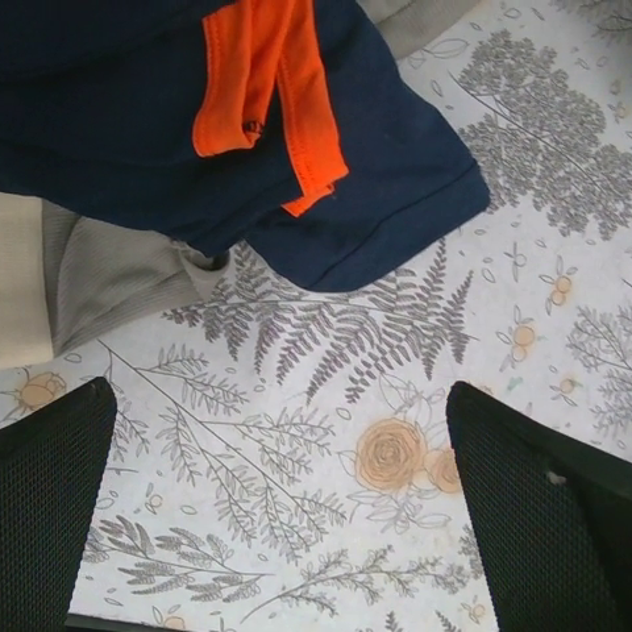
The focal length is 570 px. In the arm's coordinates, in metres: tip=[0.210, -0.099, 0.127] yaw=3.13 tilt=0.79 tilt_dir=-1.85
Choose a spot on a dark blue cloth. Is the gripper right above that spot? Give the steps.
Dark blue cloth: at (53, 121)
Spot straight below the gripper: (219, 332)
Offset right in the image ~ -0.064 m
Offset up in the image ~ 0.082 m
Image right, in the arm's axes = (cos(yaw), sin(yaw)) = (cos(3.13), sin(3.13)) = (-1.000, 0.012)
Image up, in the arm's axes = (-sin(yaw), cos(yaw)) = (-0.012, -1.000)
Move = offset right * image right + offset up * image up = -0.064 * (-1.000, 0.012) + 0.082 * (-0.012, -1.000) = (0.063, -0.083) m
Goal = tip + move = (0.210, -0.099) + (0.063, -0.083) = (0.273, -0.182) m
Distance to move = sqrt(0.063**2 + (-0.083)**2) = 0.104 m
Lined up (within 0.02 m)? 0.104 >= 0.02, so no
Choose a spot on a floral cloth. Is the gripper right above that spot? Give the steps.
Floral cloth: at (631, 302)
Spot straight below the gripper: (219, 332)
Offset right in the image ~ 0.238 m
Offset up in the image ~ 0.010 m
Image right, in the arm's axes = (cos(yaw), sin(yaw)) = (cos(3.13), sin(3.13)) = (-1.000, 0.012)
Image up, in the arm's axes = (-sin(yaw), cos(yaw)) = (-0.012, -1.000)
Move = offset right * image right + offset up * image up = 0.238 * (-1.000, 0.012) + 0.010 * (-0.012, -1.000) = (-0.238, -0.007) m
Goal = tip + move = (0.210, -0.099) + (-0.238, -0.007) = (-0.028, -0.106) m
Distance to move = sqrt((-0.238)**2 + (-0.007)**2) = 0.238 m
Lined up (within 0.02 m)? 0.238 >= 0.02, so no
